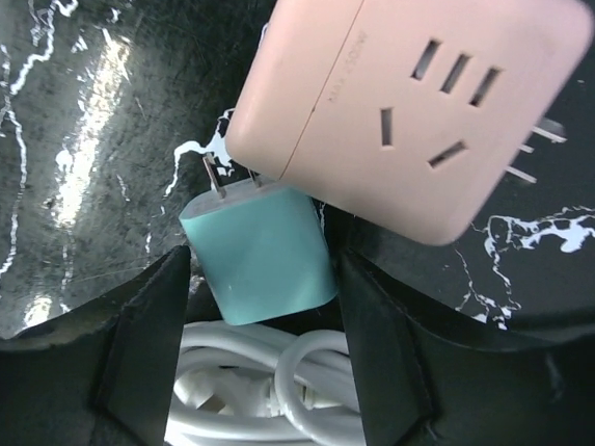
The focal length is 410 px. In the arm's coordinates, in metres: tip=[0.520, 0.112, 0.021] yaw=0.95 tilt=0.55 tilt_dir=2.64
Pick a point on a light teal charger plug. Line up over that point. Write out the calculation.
Light teal charger plug: at (254, 233)
Where the gripper would land: (261, 253)
Gap right in the picture: about 0.000 m
Gap up in the picture: about 0.016 m
Picture right, in the arm's axes = (cos(yaw), sin(yaw)) = (cos(0.95), sin(0.95)) = (0.582, 0.813)
Picture up, in the arm's axes = (-sin(yaw), cos(yaw)) = (-0.813, 0.582)
Move = gap right * picture right + gap up * picture up = 0.000 * (0.582, 0.813) + 0.016 * (-0.813, 0.582) = (-0.013, 0.009) m
New position = tip + move = (0.520, 0.112) + (-0.013, 0.009) = (0.507, 0.121) m
Length of the move = sqrt((-0.013)^2 + 0.009^2) = 0.016 m
Already lined up (within 0.02 m)? 0.016 < 0.02, so yes
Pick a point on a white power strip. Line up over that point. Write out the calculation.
White power strip: at (257, 384)
Where the gripper would land: (261, 253)
Gap right in the picture: about -0.002 m
Gap up in the picture: about -0.052 m
Picture right, in the arm's axes = (cos(yaw), sin(yaw)) = (cos(0.95), sin(0.95)) = (0.582, 0.813)
Picture up, in the arm's axes = (-sin(yaw), cos(yaw)) = (-0.813, 0.582)
Move = gap right * picture right + gap up * picture up = -0.002 * (0.582, 0.813) + (-0.052) * (-0.813, 0.582) = (0.041, -0.032) m
New position = tip + move = (0.520, 0.112) + (0.041, -0.032) = (0.561, 0.080) m
Length of the move = sqrt(0.041^2 + (-0.032)^2) = 0.052 m
Already lined up (within 0.02 m)? 0.052 >= 0.02, so no
